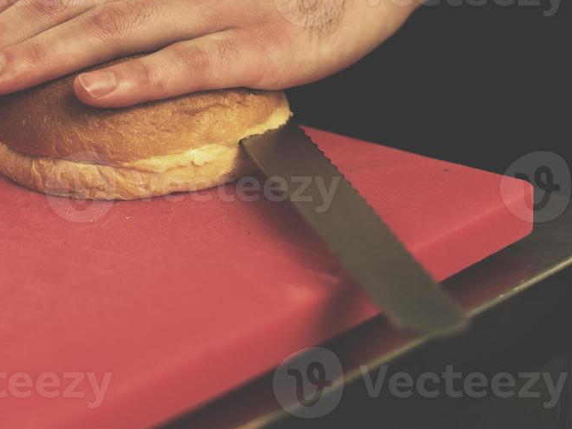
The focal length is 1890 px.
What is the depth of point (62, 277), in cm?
60.8
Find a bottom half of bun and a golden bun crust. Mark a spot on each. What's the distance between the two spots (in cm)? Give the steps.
Bottom half of bun: at (133, 174), depth: about 66.2 cm
Golden bun crust: at (124, 127), depth: about 66.3 cm
Difference across the image: about 1.7 cm
Depth difference = 66.3 - 66.2 = 0.1 cm
Total distance = sqrt(difference across the image^2 + depth difference^2) = sqrt(1.7^2 + 0.1^2) = 1.7 cm
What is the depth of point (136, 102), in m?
0.667
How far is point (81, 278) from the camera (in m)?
0.607
